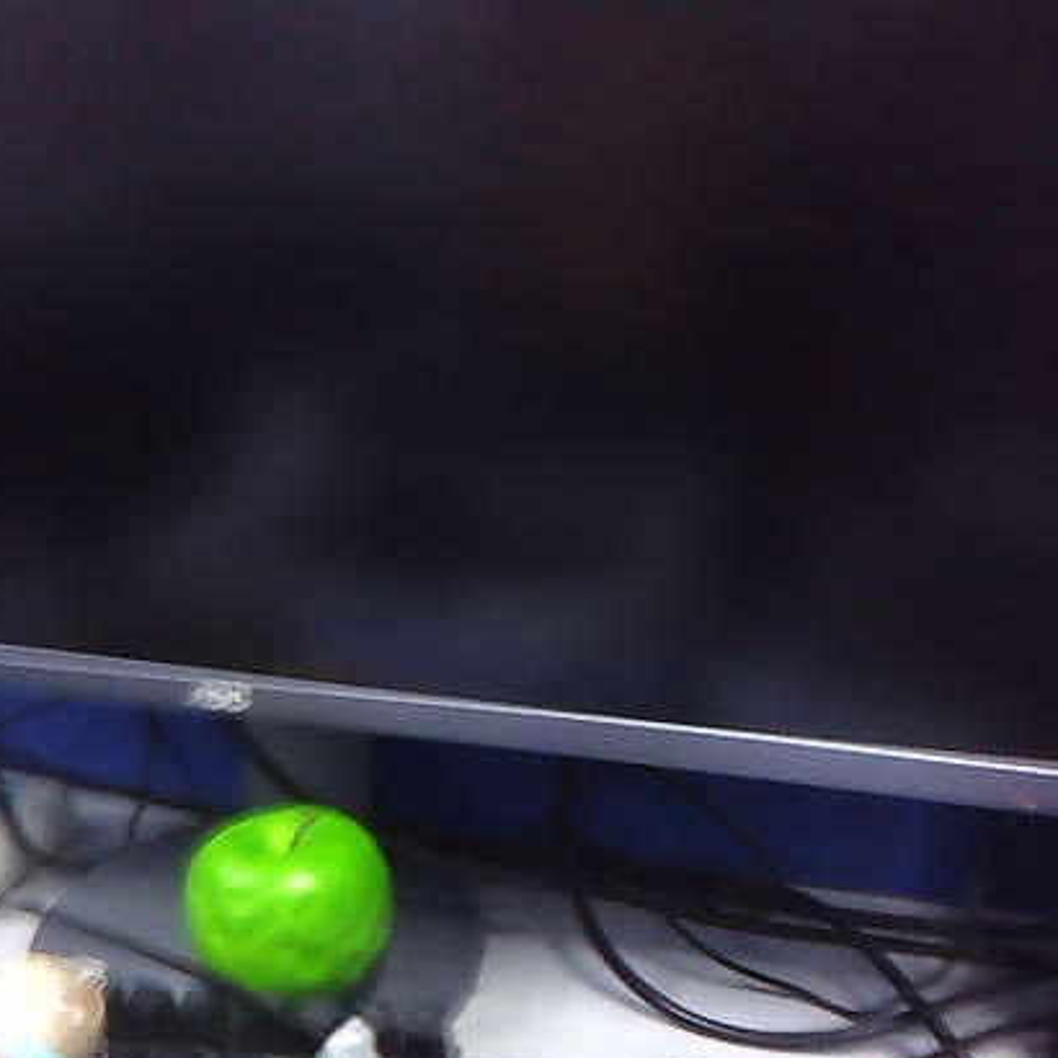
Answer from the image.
- Seen from the camera, does reaching the green apple from its left put the hand between the straw hat and the green apple?
- Yes
- From the camera's view, can you rule out the straw hat being to the left of the green apple?
- No
